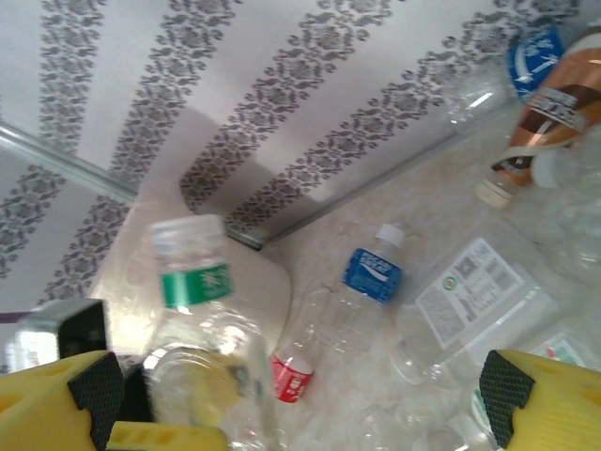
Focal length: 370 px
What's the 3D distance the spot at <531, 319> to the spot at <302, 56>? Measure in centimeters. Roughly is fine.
It's about 38 cm.
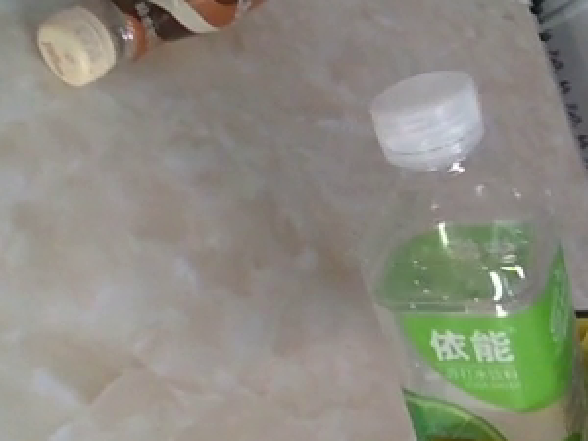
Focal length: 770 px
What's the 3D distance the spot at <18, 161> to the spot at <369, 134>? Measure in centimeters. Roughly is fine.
It's about 23 cm.
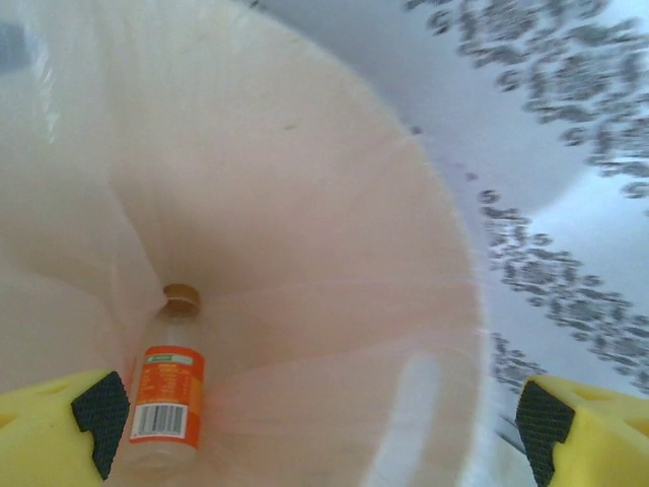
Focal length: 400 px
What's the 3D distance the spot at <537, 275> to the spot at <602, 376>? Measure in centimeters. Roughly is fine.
It's about 16 cm.
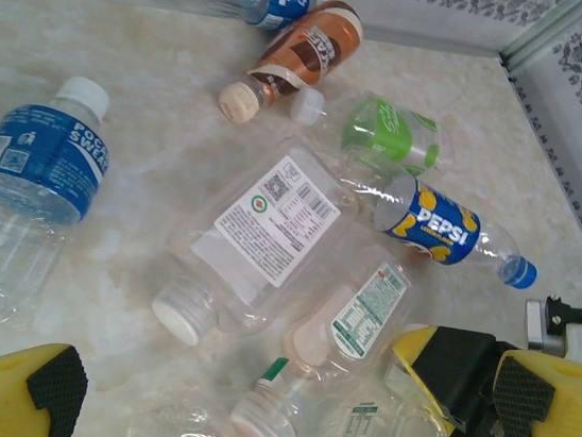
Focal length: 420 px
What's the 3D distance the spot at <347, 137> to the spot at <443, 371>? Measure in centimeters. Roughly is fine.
It's about 20 cm.
